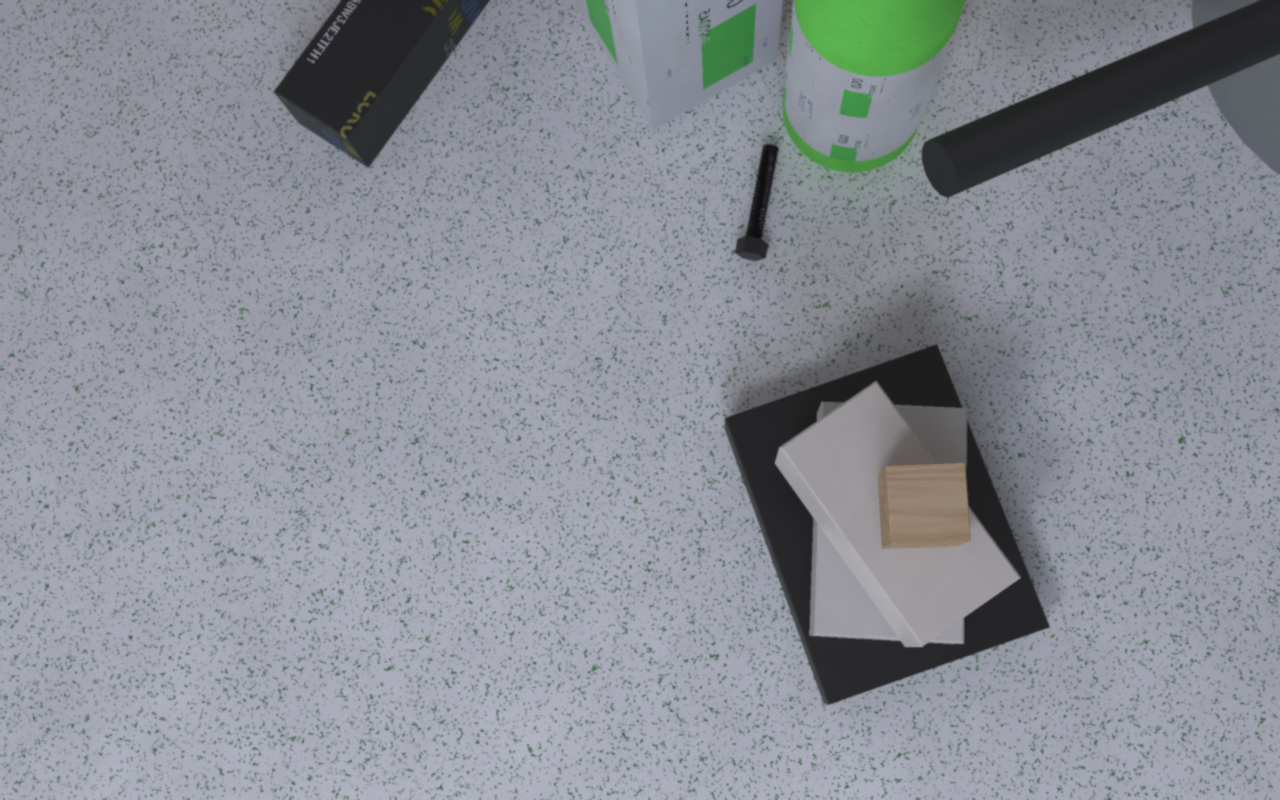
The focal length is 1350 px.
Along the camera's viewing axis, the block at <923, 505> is 45.9 cm out.
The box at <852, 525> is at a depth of 48.6 cm.
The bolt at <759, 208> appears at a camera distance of 60.8 cm.
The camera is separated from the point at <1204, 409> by 58.9 cm.
